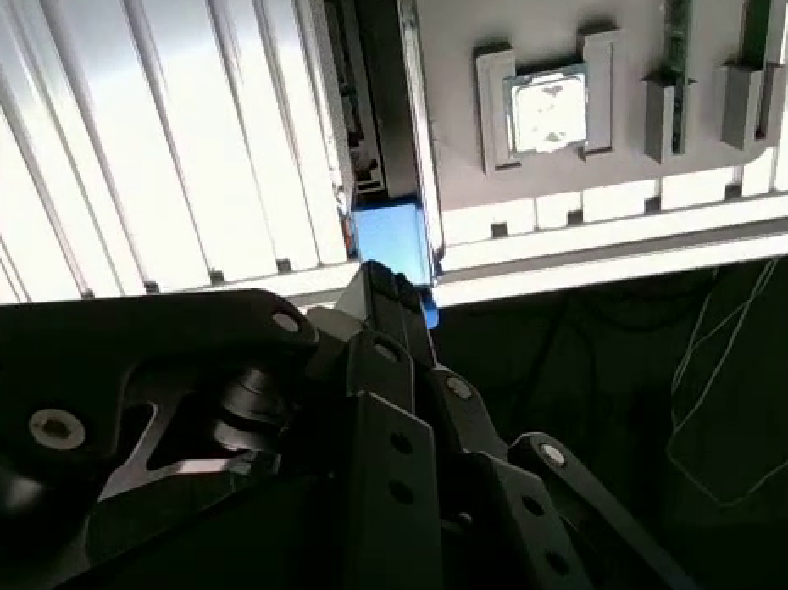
the small square silver processor chip width across ... 35 mm
